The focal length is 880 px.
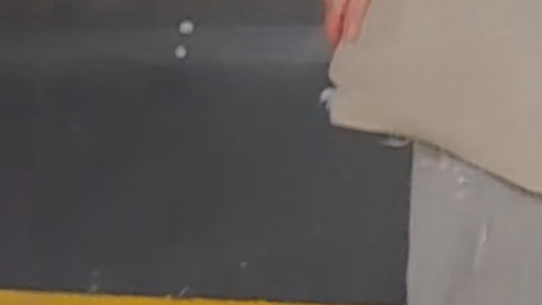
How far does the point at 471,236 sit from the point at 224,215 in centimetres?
117.4

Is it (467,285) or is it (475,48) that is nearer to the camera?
(467,285)

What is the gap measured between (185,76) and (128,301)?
65.6 centimetres

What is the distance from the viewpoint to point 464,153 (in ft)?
3.246

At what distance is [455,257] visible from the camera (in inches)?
35.74

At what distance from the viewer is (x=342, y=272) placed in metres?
2.023

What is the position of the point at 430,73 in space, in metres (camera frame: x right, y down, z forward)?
(0.185, -0.092, 1.012)

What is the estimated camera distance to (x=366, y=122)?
1024mm

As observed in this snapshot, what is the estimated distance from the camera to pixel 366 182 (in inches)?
79.66

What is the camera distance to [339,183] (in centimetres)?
202.5

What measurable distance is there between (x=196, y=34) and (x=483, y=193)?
1.781 meters

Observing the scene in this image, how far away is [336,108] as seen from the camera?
1.042 metres

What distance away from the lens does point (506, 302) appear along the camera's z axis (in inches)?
34.05

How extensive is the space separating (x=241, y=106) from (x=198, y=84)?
10.12 inches

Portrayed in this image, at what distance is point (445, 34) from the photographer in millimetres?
1006

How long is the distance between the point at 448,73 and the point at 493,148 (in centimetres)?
10.2

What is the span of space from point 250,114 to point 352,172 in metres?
0.270

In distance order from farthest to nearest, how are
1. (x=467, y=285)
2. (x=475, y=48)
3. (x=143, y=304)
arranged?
(x=143, y=304), (x=475, y=48), (x=467, y=285)

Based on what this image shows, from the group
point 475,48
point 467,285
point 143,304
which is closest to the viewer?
point 467,285

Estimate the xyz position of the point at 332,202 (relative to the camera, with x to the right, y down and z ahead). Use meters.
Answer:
(0.140, 0.115, 2.026)

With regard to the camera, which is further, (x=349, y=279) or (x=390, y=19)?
(x=349, y=279)

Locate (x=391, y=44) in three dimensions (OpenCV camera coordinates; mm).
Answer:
(141, -127, 1024)

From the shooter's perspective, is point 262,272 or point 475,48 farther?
point 262,272
